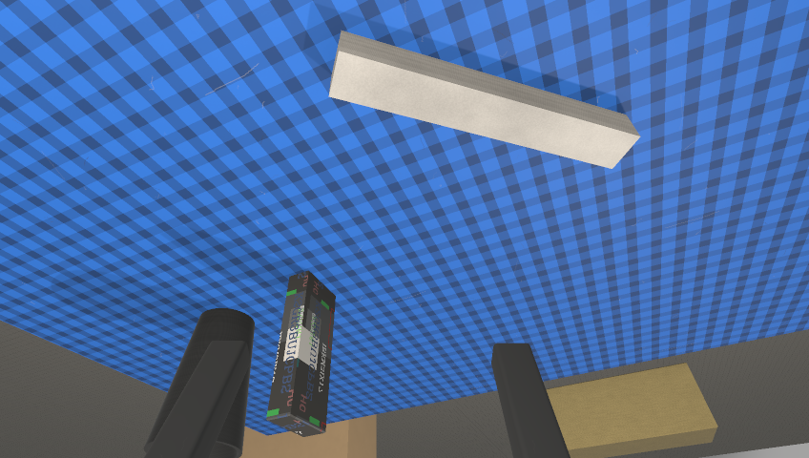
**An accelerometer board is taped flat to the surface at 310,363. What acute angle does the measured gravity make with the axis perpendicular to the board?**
90 degrees

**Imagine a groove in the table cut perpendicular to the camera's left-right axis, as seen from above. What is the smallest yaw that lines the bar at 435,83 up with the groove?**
70 degrees

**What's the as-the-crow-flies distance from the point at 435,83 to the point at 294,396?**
206 millimetres

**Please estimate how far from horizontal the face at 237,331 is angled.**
85 degrees

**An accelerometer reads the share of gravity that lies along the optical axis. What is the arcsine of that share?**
42 degrees

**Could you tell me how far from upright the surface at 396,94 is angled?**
90 degrees

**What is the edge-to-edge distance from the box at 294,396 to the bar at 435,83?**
166 millimetres

